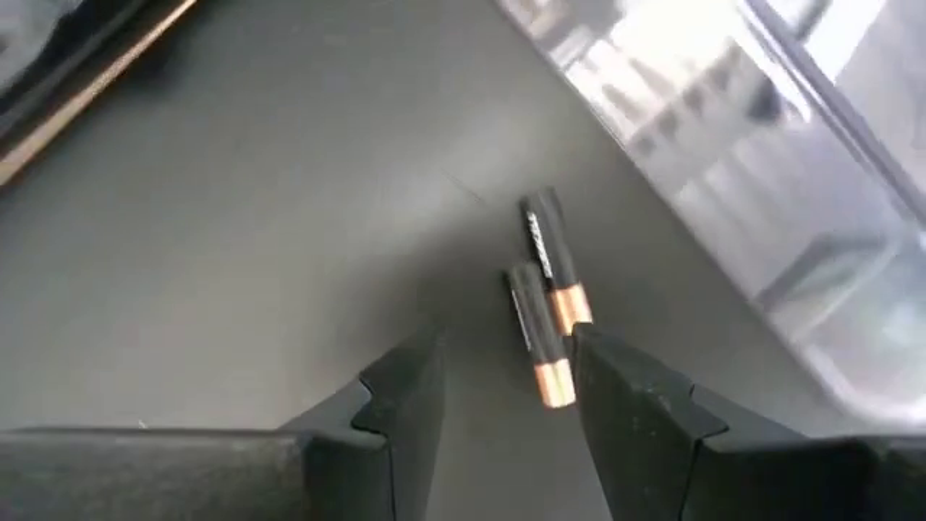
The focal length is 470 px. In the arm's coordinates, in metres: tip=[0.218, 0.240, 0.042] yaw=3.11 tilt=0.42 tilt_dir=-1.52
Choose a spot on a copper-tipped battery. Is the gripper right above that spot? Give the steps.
Copper-tipped battery: pixel (525, 281)
Going straight down, the gripper lands at: (504, 335)
Error right in the image ≈ 0.006 m
Error up in the image ≈ 0.016 m
Image right, in the arm's axes = (cos(yaw), sin(yaw)) = (cos(3.11), sin(3.11)) = (-1.000, 0.032)
Image up, in the arm's axes = (-sin(yaw), cos(yaw)) = (-0.032, -1.000)
Move = error right × image right + error up × image up = 0.006 × (-1.000, 0.032) + 0.016 × (-0.032, -1.000) = (-0.007, -0.016) m
Goal = tip + move = (0.218, 0.240) + (-0.007, -0.016) = (0.211, 0.224) m
Distance to move = √((-0.007)² + (-0.016)²) = 0.017 m
Lined up (within 0.02 m)? 0.017 < 0.02, so yes
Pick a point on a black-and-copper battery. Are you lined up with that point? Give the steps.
Black-and-copper battery: pixel (541, 209)
Going straight down, the gripper lands at: (504, 335)
Error right in the image ≈ 0.011 m
Error up in the image ≈ 0.037 m
Image right, in the arm's axes = (cos(yaw), sin(yaw)) = (cos(3.11), sin(3.11)) = (-1.000, 0.032)
Image up, in the arm's axes = (-sin(yaw), cos(yaw)) = (-0.032, -1.000)
Move = error right × image right + error up × image up = 0.011 × (-1.000, 0.032) + 0.037 × (-0.032, -1.000) = (-0.012, -0.037) m
Goal = tip + move = (0.218, 0.240) + (-0.012, -0.037) = (0.206, 0.203) m
Distance to move = √((-0.012)² + (-0.037)²) = 0.039 m
Lined up (within 0.02 m)? 0.039 ≥ 0.02, so no
